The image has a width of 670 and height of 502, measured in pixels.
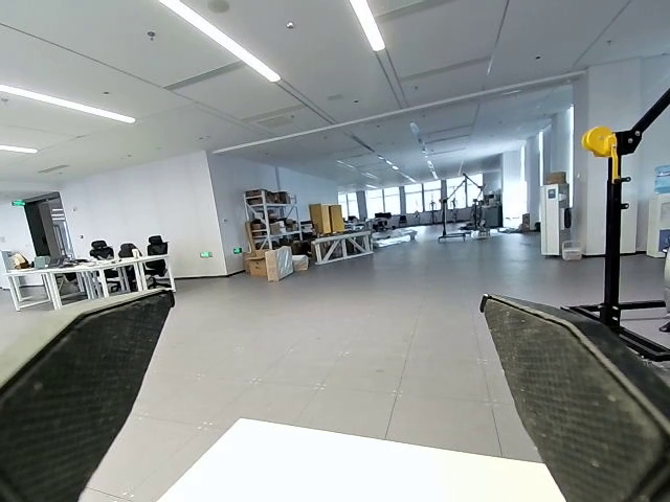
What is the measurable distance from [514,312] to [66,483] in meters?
0.104

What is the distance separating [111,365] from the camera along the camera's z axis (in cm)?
7.1

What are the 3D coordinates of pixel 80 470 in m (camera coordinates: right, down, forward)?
(-0.051, 0.039, 0.063)

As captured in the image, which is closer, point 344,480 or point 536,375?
point 536,375

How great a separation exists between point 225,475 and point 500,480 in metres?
0.340

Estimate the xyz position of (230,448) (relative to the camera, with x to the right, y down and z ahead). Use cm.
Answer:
(-15.4, 25.8, 47.3)

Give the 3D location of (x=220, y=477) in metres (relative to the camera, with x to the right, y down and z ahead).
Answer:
(-0.150, 0.267, 0.419)

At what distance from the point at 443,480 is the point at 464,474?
0.090 feet

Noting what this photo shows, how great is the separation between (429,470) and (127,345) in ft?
1.377

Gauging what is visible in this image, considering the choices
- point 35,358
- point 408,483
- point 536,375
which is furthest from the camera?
point 408,483

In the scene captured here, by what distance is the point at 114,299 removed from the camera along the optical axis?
0.075 meters

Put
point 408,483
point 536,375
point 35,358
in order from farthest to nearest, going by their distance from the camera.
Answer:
point 408,483, point 536,375, point 35,358

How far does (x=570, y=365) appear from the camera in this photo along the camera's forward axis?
63mm

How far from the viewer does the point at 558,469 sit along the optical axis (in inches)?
2.71

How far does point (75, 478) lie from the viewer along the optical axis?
0.062 meters

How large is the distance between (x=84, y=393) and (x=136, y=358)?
0.016 m

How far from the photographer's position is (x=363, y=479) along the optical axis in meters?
0.389

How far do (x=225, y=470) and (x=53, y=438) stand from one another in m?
0.452

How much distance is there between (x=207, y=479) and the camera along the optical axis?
0.419 metres

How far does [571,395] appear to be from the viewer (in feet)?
0.207

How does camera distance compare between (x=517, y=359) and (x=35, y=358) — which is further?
(x=517, y=359)

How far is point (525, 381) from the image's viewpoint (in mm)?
79

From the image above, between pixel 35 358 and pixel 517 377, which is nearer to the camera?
pixel 35 358
